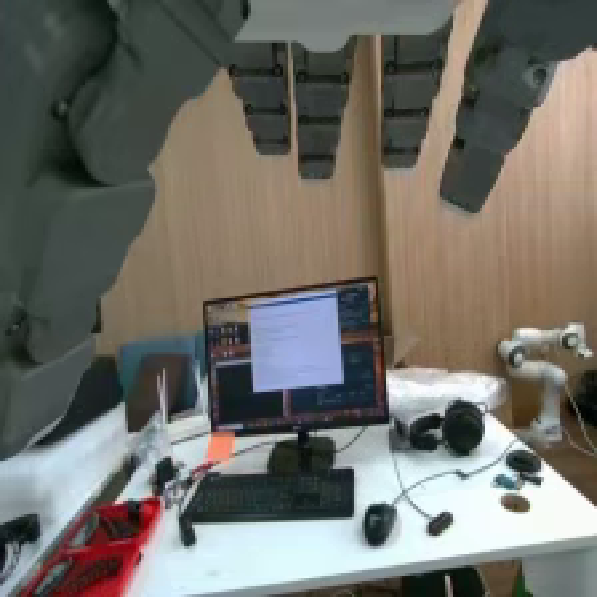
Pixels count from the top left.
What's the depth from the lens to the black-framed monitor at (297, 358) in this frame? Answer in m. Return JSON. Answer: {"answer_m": 1.088}
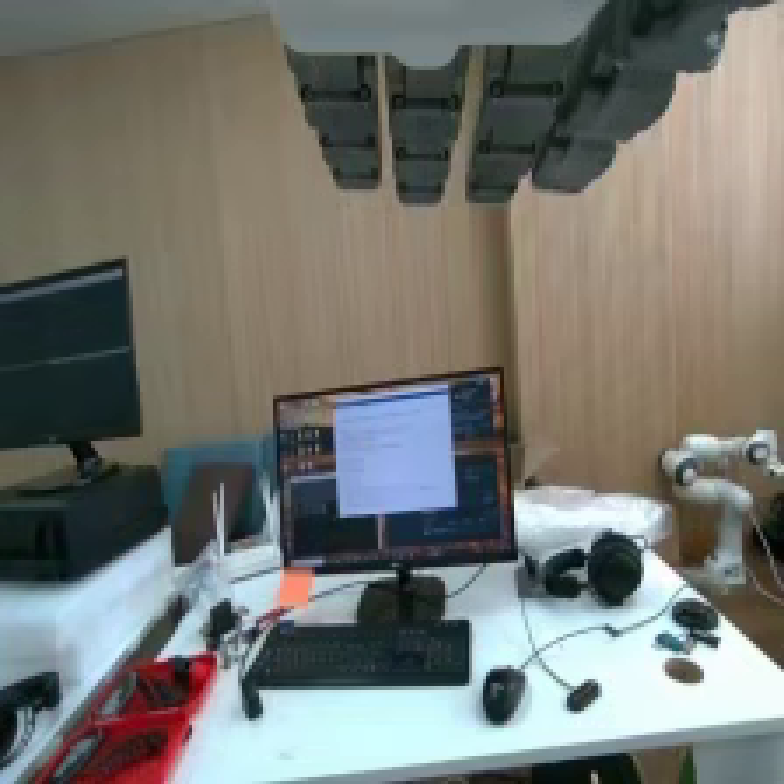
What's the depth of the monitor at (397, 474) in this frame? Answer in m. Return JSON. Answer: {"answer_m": 1.088}
